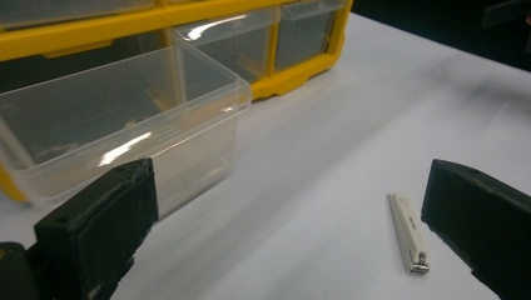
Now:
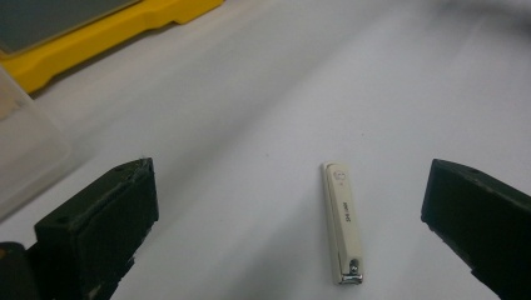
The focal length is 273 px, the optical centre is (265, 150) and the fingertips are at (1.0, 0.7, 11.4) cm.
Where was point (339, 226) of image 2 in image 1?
[408, 231]
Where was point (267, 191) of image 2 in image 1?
[350, 208]
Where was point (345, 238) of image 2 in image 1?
[413, 238]
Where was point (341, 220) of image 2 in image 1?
[408, 227]
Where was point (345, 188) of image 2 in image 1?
[409, 209]
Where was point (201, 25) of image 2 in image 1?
[291, 97]
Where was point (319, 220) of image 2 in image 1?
[391, 230]
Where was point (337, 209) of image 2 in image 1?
[405, 221]
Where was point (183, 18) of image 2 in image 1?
[281, 91]
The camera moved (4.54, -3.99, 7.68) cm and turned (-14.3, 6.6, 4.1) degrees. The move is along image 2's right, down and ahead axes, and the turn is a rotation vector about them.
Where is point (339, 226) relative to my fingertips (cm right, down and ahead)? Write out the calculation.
Same point in image 1: (408, 231)
Lens distortion: small
With the camera's turn undone = (408, 231) rotated by (14.3, -6.6, -4.1) degrees = (368, 150)
Disparity in y = 150 - 226 = -76 px
Pixels from centre = 150 - 150 = 0 px
Depth = (focal length * move down - pixels from centre * move ahead) / disparity = (273 * (-3.99) - 0 * 7.68) / (-76) = (-1089.27 - 0) / (-76) = -1089.27 / (-76) = 14.3 cm
Right of the camera = (x - centre x) * depth / focal length = (339 - 265) * 14.3 / 273 = 3.9 cm
Down from the camera = (y - centre y) * depth / focal length = (226 - 150) * 14.3 / 273 = 4.0 cm
From the fingertips = (right, down, depth) - fingertips = (3.9, 4.0, 14.3) - (1.0, 0.7, 11.4) = (2.9, 3.3, 2.9) cm
Would the fingertips close on that exact spot? no
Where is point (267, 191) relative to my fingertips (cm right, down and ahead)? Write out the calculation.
Same point in image 1: (350, 208)
Lens distortion: small
With the camera's turn undone = (350, 208) rotated by (14.3, -6.6, -4.1) degrees = (317, 134)
Disparity in y = 134 - 191 = -57 px
Pixels from centre = 134 - 150 = -16 px
Depth = (focal length * move down - pixels from centre * move ahead) / disparity = (273 * (-3.99) - (-16) * 7.68) / (-57) = (-1089.27 - (-122.88)) / (-57) = -966.39 / (-57) = 17.0 cm
Right of the camera = (x - centre x) * depth / focal length = (267 - 265) * 17.0 / 273 = 0.1 cm
Down from the camera = (y - centre y) * depth / focal length = (191 - 150) * 17.0 / 273 = 2.6 cm
From the fingertips = (right, down, depth) - fingertips = (0.1, 2.6, 17.0) - (1.0, 0.7, 11.4) = (-0.9, 1.9, 5.6) cm
Would the fingertips close on that exact spot? no
